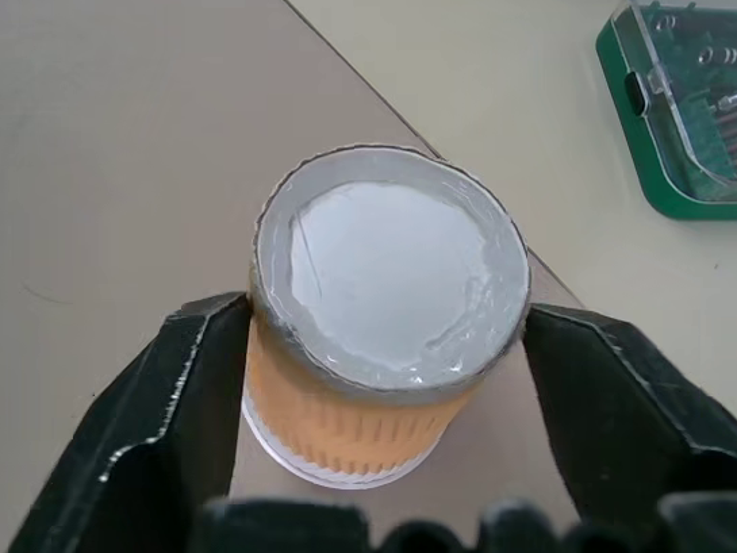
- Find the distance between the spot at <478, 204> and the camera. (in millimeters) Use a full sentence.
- The spot at <478, 204> sits 105 mm from the camera.
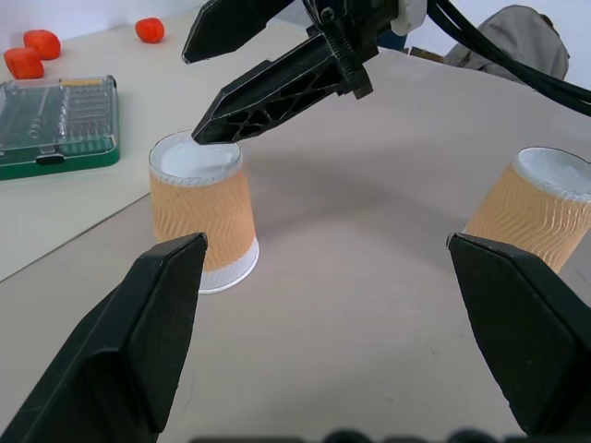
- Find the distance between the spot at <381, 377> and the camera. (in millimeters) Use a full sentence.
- The spot at <381, 377> sits 198 mm from the camera.
